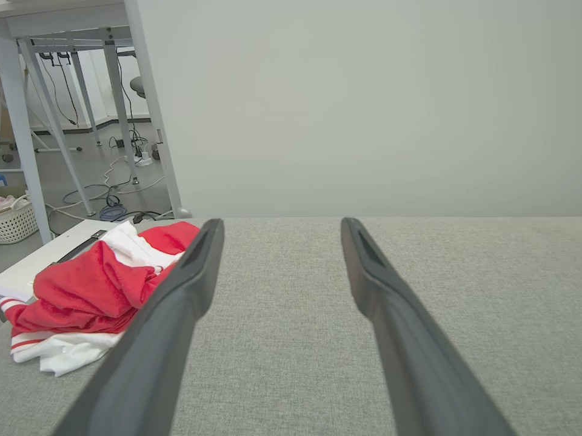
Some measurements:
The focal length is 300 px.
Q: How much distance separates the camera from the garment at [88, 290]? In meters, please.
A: 0.252
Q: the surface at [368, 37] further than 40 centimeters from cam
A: yes
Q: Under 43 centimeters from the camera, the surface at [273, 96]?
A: no
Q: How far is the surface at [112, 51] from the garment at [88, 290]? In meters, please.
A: 1.422
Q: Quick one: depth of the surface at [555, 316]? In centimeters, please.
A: 29.8
